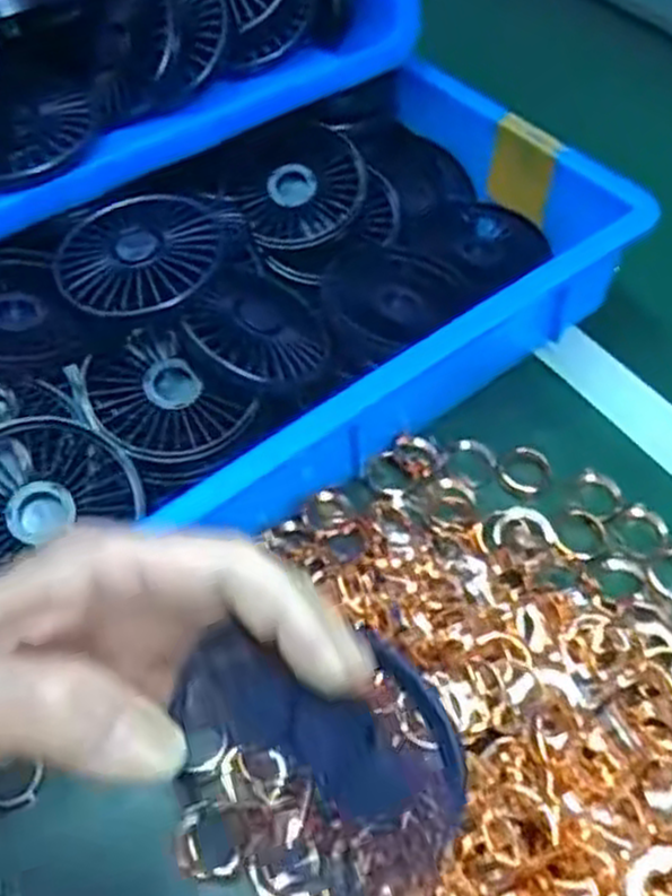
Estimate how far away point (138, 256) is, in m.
0.436
